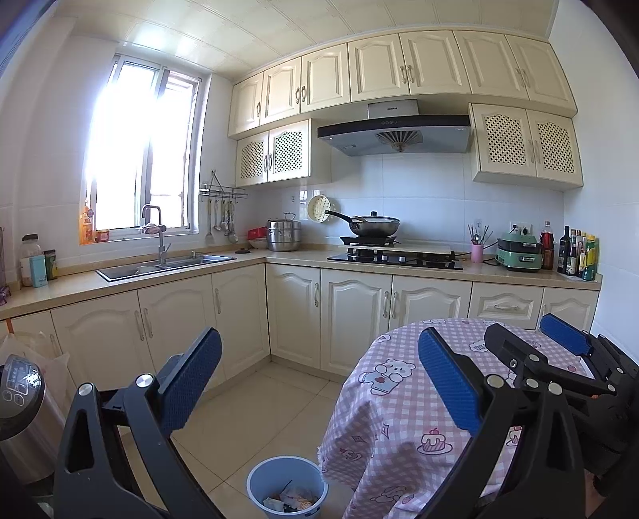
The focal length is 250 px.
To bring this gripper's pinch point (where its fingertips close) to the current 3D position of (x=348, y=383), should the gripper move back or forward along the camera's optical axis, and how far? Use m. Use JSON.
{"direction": "forward", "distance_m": 0.330}

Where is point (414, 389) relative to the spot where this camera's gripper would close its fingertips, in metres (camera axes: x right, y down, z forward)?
(0.173, 0.202, 0.253)

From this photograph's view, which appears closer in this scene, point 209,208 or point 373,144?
point 373,144

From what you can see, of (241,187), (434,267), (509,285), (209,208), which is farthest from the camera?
(241,187)

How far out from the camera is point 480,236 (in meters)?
1.367

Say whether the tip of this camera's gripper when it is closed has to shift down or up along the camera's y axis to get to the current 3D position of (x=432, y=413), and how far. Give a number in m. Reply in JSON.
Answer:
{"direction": "down", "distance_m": 0.211}

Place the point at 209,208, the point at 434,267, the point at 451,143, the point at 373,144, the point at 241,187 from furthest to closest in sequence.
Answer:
the point at 241,187 → the point at 209,208 → the point at 373,144 → the point at 451,143 → the point at 434,267

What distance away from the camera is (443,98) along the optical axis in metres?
1.080

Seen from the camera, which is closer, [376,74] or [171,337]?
[171,337]

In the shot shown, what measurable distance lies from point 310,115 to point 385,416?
174.0 centimetres

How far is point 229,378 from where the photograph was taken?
1325 millimetres

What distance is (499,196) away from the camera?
131.2cm

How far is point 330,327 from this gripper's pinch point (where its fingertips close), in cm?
132.8

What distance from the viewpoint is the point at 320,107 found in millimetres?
1403

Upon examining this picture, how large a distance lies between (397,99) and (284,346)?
5.747ft

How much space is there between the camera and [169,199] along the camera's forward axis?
5.376ft

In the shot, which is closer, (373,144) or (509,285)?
(509,285)

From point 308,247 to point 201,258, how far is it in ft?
2.933

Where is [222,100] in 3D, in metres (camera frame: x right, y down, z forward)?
(-0.848, -1.388, 1.702)

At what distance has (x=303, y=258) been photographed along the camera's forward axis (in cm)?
148.4

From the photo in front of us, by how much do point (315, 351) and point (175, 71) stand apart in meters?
2.410

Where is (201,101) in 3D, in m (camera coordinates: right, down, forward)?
(-1.000, -1.340, 1.588)

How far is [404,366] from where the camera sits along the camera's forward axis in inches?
18.33

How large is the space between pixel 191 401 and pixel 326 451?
0.600 m

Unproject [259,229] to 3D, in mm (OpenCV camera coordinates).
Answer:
(-507, -259, 2028)

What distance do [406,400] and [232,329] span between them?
1210 mm

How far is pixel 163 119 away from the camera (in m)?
1.408
